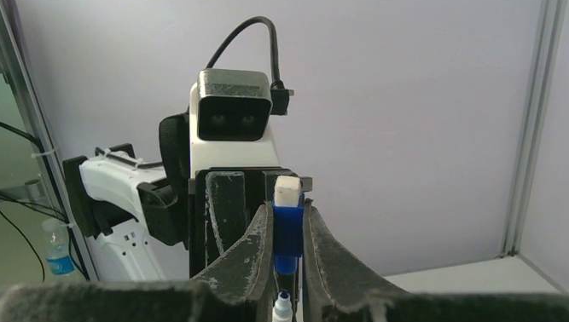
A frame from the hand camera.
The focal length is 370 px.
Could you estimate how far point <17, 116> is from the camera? 68.7 cm
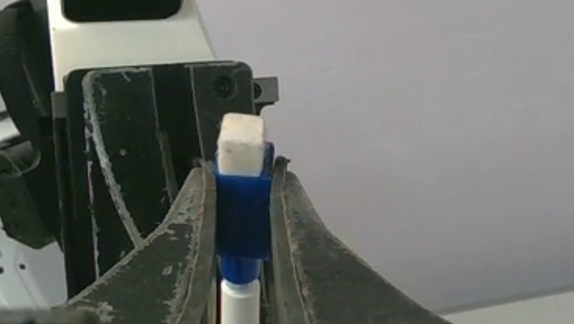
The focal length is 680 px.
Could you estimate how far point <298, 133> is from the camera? 79.9 cm
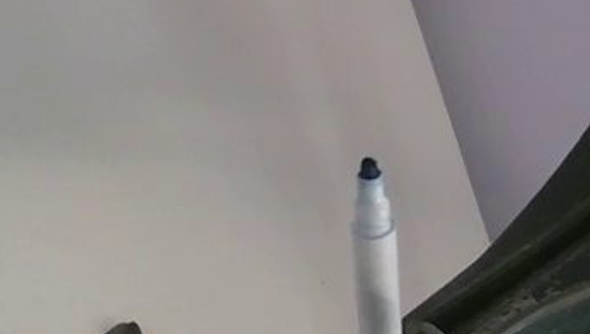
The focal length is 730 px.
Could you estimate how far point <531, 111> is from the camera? 85.5 cm
